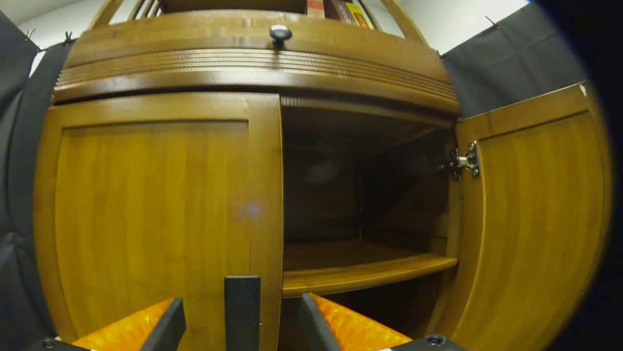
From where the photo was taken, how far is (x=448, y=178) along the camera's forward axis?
1.170ft

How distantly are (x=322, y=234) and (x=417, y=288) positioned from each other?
31.3 centimetres

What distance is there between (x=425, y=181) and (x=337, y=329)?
375mm

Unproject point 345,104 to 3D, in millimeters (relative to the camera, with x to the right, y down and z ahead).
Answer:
(42, -91, 273)

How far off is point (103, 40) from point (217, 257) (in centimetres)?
33.7

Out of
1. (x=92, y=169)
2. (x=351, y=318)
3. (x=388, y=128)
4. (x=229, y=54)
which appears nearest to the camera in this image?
(x=351, y=318)

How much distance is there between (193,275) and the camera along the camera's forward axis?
0.191 m

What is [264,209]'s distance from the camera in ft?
0.731

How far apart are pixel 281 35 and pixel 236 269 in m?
0.290

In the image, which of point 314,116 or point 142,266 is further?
point 314,116

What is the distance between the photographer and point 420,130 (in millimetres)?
349

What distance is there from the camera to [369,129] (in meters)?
0.361

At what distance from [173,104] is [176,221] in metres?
0.128

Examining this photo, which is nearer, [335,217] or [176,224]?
[176,224]

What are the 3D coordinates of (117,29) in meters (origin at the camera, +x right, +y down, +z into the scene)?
(-0.229, -0.232, 0.195)

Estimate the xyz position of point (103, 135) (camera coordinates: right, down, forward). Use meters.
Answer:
(-0.194, -0.049, 0.172)

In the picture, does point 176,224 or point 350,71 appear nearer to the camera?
point 176,224

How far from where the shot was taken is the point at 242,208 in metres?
0.215

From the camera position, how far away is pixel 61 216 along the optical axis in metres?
0.144

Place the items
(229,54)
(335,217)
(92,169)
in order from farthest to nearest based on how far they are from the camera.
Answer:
(335,217)
(229,54)
(92,169)

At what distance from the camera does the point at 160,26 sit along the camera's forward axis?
21.4cm

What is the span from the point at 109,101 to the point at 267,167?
7.13 inches

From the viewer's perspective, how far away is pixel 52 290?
4.83 inches
